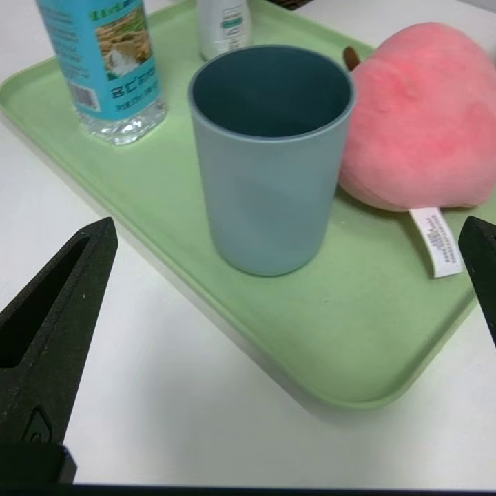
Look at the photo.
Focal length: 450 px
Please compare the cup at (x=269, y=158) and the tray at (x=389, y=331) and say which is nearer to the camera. cup
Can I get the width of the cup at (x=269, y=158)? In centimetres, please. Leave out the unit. 6.4
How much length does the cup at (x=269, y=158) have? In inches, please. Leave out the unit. 4.6
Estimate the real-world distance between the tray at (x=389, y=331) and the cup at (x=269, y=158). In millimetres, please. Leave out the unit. 120
